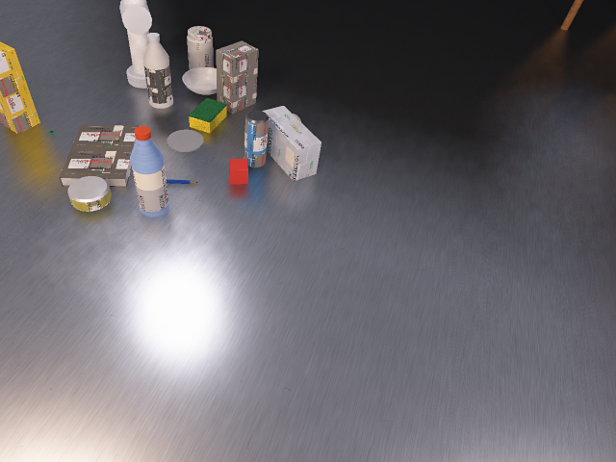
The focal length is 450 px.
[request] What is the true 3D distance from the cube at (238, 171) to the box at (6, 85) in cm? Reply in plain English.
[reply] Looks like 58.5cm.
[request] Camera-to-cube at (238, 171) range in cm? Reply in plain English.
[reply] Depth: 102.9cm.
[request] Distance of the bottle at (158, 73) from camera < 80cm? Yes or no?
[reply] no
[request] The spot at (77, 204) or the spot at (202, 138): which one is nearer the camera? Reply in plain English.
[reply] The spot at (77, 204) is nearer the lens.
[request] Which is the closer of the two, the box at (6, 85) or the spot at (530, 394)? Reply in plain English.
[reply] The spot at (530, 394) is in front.
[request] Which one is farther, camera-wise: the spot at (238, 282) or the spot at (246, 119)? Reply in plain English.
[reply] I think the spot at (246, 119).
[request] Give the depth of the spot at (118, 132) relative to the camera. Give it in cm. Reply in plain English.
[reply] Looks like 109.9cm.
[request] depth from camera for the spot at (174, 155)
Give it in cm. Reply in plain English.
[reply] Close to 110.2cm.
